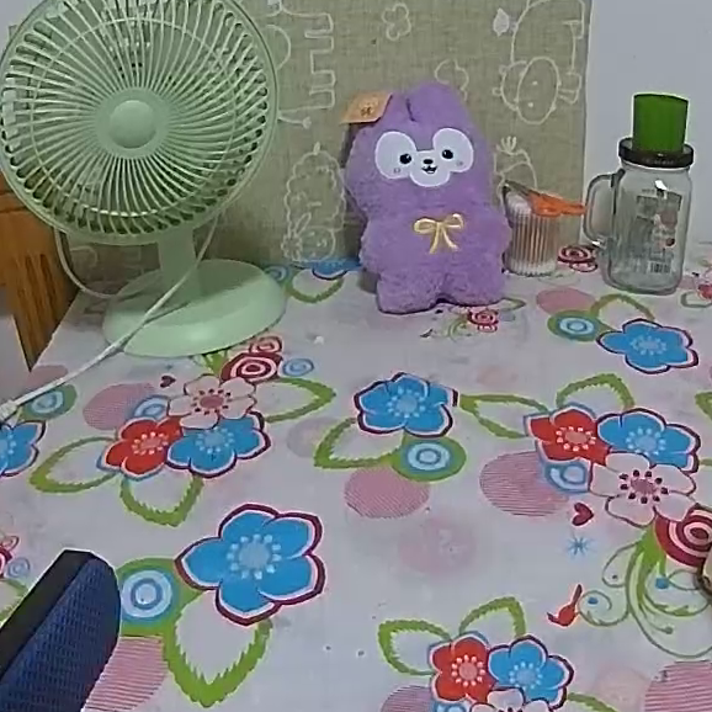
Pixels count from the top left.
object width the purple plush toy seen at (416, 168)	5.0 in
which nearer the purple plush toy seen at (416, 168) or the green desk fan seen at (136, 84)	The green desk fan
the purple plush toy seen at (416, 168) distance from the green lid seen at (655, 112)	9.0 in
